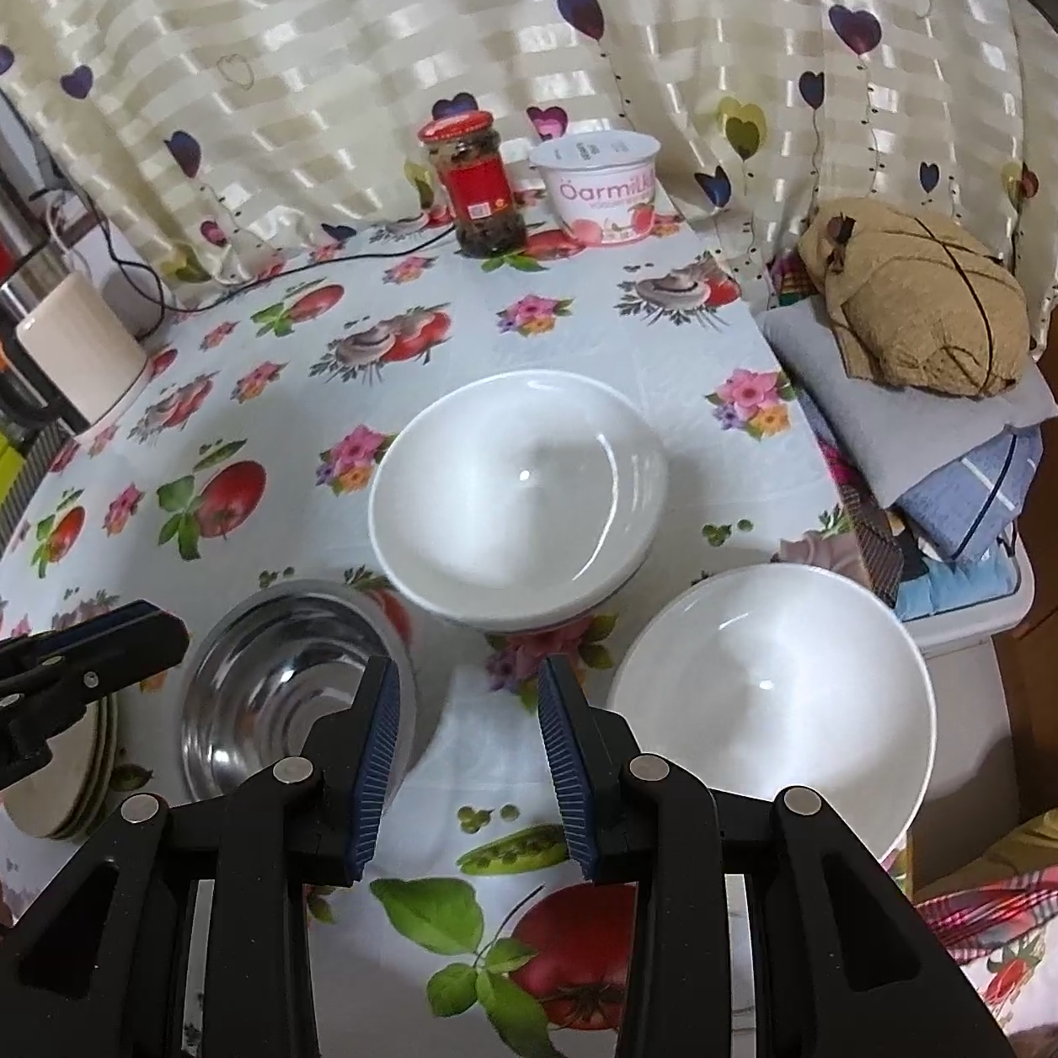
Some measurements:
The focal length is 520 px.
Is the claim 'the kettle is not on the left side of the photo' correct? no
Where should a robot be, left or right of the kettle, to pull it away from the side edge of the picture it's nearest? right
